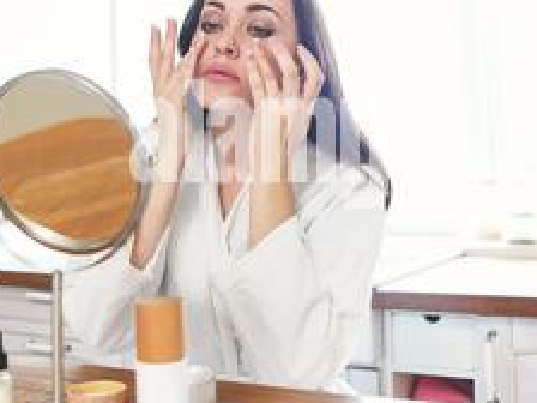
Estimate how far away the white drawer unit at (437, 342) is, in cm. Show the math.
Endpoints: (388, 341), (482, 349)
True size ~ 18.4 cm
Size in the image = sqrt((482 - 388)**2 + (349 - 341)**2) = 94 px
Focal length ~ 730 px
Depth = focal length * true size / size in the image = 730 * 18.4 / 94 = 142.9 cm
